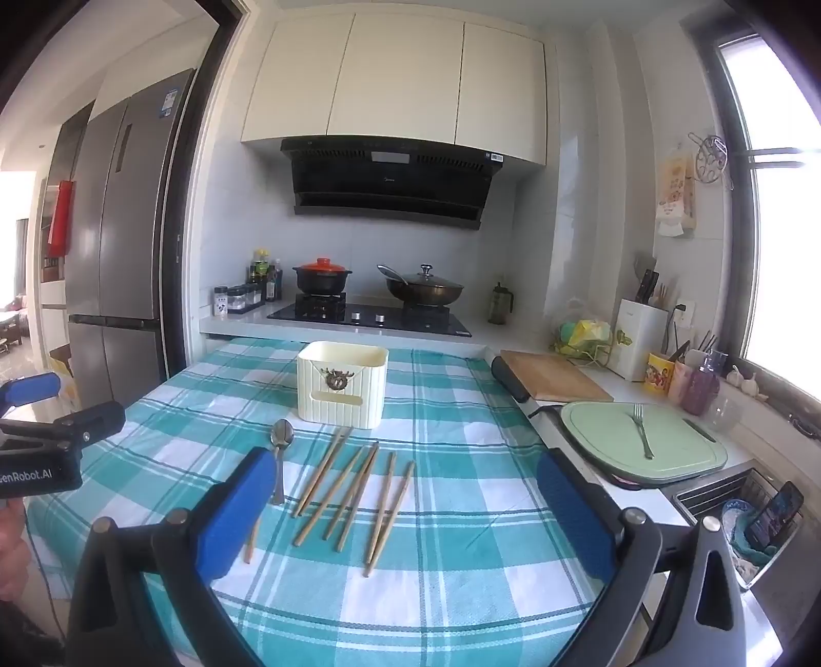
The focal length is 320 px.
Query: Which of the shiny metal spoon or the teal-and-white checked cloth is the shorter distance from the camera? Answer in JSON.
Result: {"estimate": "teal-and-white checked cloth"}
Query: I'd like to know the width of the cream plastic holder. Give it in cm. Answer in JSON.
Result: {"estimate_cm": 16.1}
